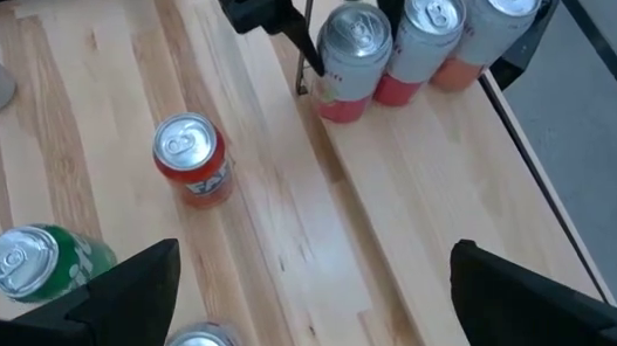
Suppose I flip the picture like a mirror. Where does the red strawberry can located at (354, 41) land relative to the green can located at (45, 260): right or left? left
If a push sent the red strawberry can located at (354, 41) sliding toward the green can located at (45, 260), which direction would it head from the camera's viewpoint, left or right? left
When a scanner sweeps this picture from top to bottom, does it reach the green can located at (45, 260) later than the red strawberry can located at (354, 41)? yes
